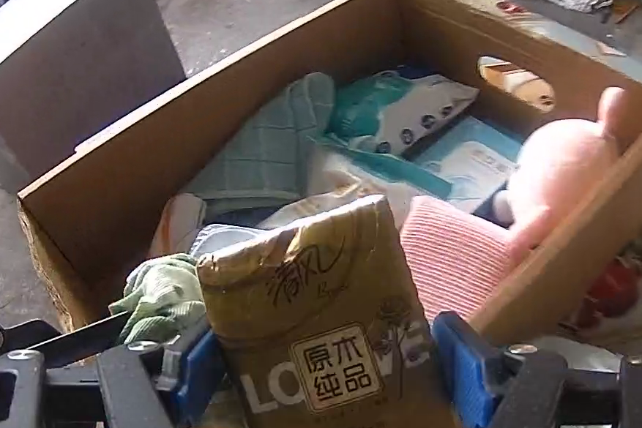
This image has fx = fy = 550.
What would a ruler say the teal cloth seen at (258, 168) is, lengthwise? Approx. 0.136 meters
Which one is more in the foreground, the box seen at (80, 50) or the plush seen at (568, 155)? The plush
Q: distance between the box seen at (80, 50) and the teal cloth seen at (258, 168)? Approx. 0.952 meters
